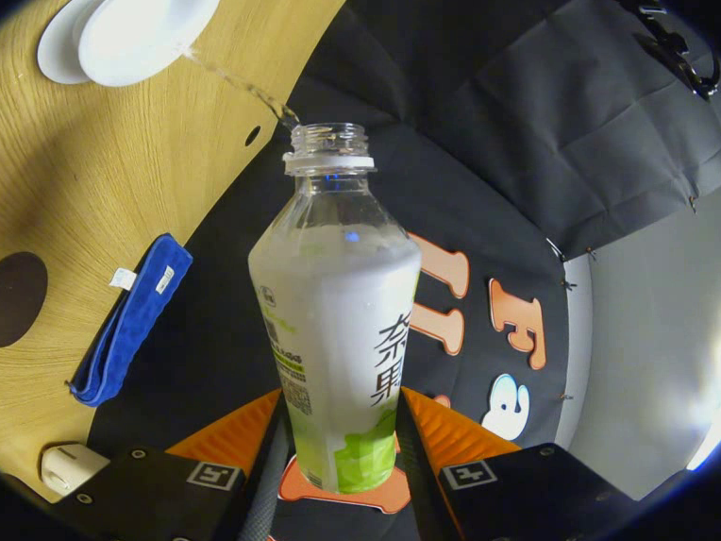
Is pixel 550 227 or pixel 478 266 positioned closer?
pixel 478 266

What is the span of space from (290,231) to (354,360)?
0.155 feet

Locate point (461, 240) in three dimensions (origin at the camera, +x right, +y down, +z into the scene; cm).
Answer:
(27.0, -8.8, 76.7)

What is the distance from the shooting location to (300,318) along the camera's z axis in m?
0.081

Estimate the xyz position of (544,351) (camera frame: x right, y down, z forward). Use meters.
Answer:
(0.608, 0.308, 0.831)

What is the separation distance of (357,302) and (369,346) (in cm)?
1.8

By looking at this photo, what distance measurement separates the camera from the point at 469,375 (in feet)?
2.082

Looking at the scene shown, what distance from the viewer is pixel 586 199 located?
840 millimetres

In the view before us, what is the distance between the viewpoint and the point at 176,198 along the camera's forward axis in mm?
441

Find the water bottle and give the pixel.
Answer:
(337, 325)

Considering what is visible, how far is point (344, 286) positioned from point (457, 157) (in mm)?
948

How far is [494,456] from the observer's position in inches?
2.75

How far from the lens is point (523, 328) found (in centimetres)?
80.0

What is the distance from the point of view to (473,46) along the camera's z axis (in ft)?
1.737

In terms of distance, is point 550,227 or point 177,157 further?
point 550,227

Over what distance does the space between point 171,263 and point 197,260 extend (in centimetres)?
7.5

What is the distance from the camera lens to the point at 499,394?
67.1cm

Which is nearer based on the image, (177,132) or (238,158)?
(177,132)
